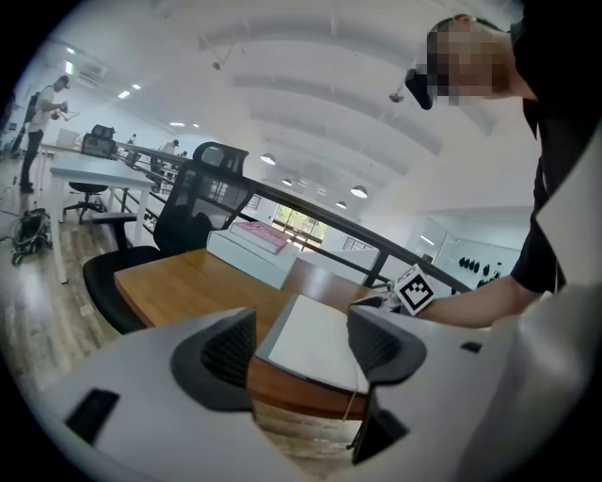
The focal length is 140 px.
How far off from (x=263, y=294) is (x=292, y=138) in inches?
217.29

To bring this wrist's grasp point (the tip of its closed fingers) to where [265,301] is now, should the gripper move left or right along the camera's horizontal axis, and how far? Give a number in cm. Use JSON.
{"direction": "left", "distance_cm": 8.5}

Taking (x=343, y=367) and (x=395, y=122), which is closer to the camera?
(x=343, y=367)

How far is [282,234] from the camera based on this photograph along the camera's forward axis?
571 millimetres

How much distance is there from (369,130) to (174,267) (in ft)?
13.913

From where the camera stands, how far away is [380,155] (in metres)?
3.463

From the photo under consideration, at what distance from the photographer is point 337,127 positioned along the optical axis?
10.531 feet

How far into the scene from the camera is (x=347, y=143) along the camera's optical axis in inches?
143.56

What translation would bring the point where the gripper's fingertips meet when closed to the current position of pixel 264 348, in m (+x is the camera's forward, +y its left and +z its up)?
(0.065, 0.061, -0.107)

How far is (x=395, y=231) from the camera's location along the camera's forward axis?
3543mm

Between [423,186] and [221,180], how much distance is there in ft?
13.198

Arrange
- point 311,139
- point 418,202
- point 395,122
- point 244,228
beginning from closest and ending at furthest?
point 244,228 < point 395,122 < point 418,202 < point 311,139

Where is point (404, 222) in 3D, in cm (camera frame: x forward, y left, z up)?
(321.2, -269.7, 43.5)

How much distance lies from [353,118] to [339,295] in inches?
156.03

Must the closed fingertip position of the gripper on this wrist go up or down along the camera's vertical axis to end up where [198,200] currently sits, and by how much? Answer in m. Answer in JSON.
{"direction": "up", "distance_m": 0.257}

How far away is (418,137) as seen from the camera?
7.252 feet

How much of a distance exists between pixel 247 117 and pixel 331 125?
2.809 m

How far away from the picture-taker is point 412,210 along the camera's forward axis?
2.938 m

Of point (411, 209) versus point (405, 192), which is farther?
point (405, 192)

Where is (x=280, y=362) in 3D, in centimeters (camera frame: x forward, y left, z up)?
(16.0, 2.8, -17.2)

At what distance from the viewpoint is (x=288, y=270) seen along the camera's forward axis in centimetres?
35.9

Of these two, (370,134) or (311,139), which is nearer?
(370,134)

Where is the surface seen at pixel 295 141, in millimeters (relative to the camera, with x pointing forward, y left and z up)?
(4487, 195, 3490)

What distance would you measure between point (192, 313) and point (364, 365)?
0.770ft

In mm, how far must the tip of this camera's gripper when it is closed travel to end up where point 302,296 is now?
276

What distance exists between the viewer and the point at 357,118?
260.3 cm

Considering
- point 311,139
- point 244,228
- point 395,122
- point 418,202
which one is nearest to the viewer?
point 244,228
